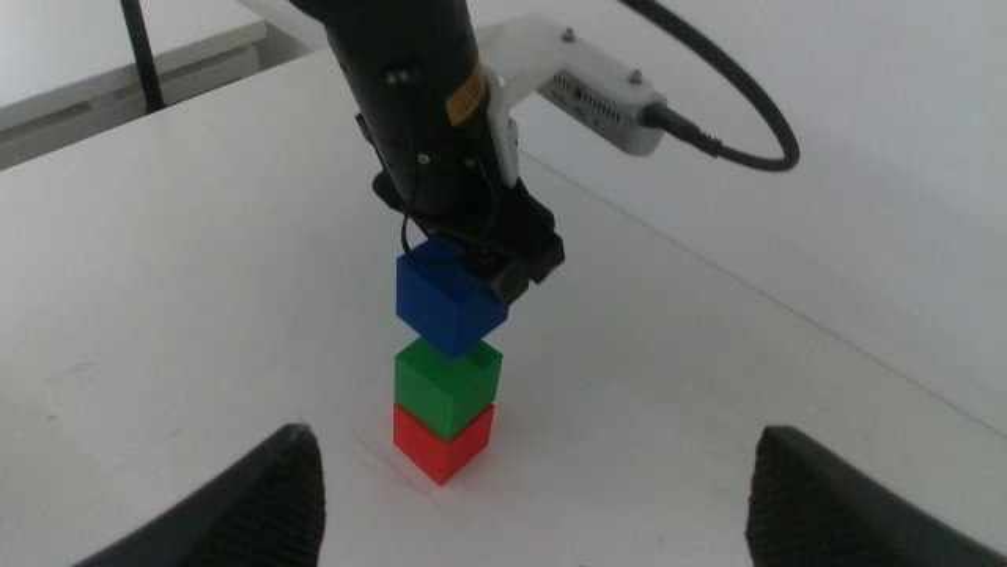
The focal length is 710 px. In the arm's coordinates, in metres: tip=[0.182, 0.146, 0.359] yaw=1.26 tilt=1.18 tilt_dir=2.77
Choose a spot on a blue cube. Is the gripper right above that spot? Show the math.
Blue cube: at (446, 306)
Spot straight below the gripper: below the picture
Error right in the picture ~ -0.016 m
Error up in the picture ~ 0.216 m
Picture right, in the arm's axes = (cos(yaw), sin(yaw)) = (cos(1.26), sin(1.26)) = (0.306, 0.952)
Picture up, in the arm's axes = (-sin(yaw), cos(yaw)) = (-0.952, 0.306)
Move = error right * picture right + error up * picture up = -0.016 * (0.306, 0.952) + 0.216 * (-0.952, 0.306) = (-0.211, 0.051) m
New position = tip + move = (0.182, 0.146) + (-0.211, 0.051) = (-0.029, 0.197) m
Length of the move = sqrt((-0.211)**2 + 0.051**2) = 0.217 m
Lined up (within 0.02 m)? 0.217 >= 0.02, so no
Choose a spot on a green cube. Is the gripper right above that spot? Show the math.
Green cube: at (446, 388)
Spot straight below the gripper: below the picture
Error right in the picture ~ -0.010 m
Error up in the picture ~ 0.211 m
Picture right, in the arm's axes = (cos(yaw), sin(yaw)) = (cos(1.26), sin(1.26)) = (0.306, 0.952)
Picture up, in the arm's axes = (-sin(yaw), cos(yaw)) = (-0.952, 0.306)
Move = error right * picture right + error up * picture up = -0.010 * (0.306, 0.952) + 0.211 * (-0.952, 0.306) = (-0.204, 0.055) m
New position = tip + move = (0.182, 0.146) + (-0.204, 0.055) = (-0.022, 0.201) m
Length of the move = sqrt((-0.204)**2 + 0.055**2) = 0.211 m
Lined up (within 0.02 m)? 0.211 >= 0.02, so no
